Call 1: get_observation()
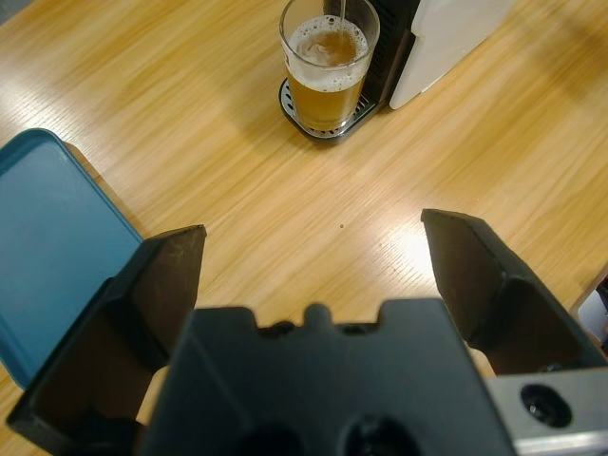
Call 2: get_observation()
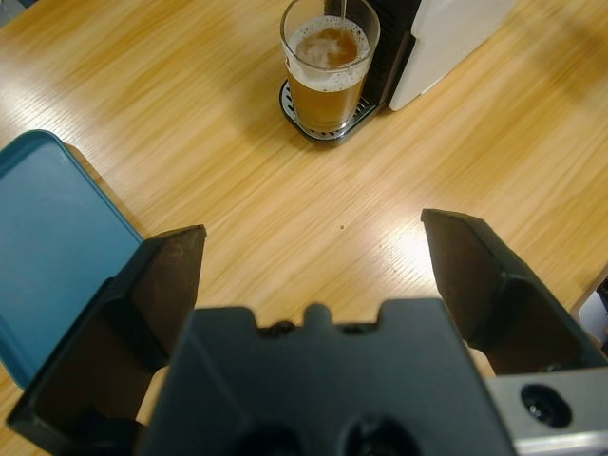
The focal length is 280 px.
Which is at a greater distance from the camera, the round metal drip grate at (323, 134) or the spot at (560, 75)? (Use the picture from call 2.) The spot at (560, 75), by depth.
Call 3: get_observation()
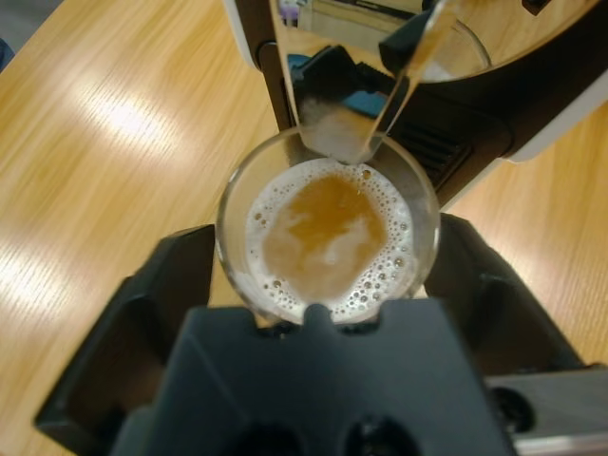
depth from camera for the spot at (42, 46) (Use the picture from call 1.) Close to 31.7 centimeters.
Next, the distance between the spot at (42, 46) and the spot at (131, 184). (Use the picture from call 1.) The distance is about 21.8 centimeters.
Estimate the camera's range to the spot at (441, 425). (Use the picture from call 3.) Around 3.9 centimeters.
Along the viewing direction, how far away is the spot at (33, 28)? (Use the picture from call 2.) About 32.3 centimeters from the camera.
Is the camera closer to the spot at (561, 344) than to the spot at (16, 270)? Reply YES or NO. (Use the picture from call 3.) YES
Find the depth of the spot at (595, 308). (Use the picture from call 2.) The camera is 27.4 centimeters from the spot at (595, 308).
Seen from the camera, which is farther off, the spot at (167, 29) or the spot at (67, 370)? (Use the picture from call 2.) It's the spot at (167, 29).
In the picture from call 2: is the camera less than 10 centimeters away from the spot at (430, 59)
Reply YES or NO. NO
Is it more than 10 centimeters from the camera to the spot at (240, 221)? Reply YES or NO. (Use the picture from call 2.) YES
